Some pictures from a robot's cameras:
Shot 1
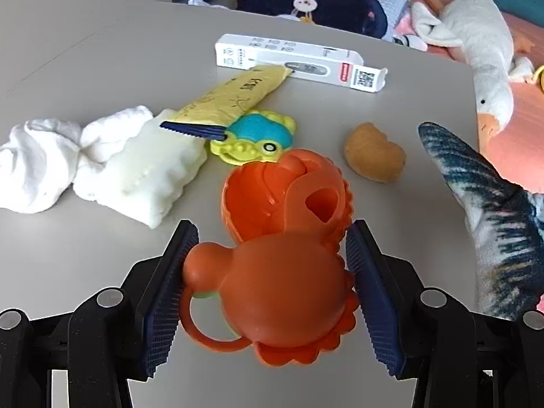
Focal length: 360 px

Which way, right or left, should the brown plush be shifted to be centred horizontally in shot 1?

Left.

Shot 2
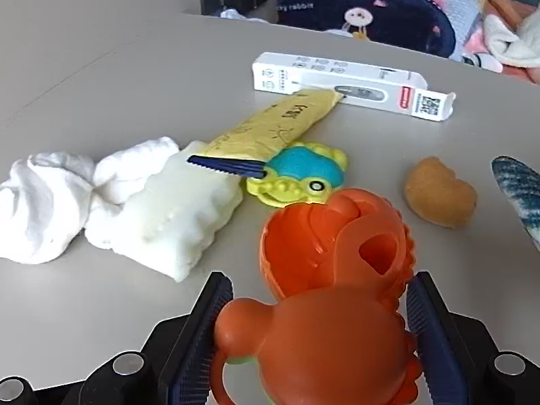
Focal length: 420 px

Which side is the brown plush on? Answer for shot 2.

Right.

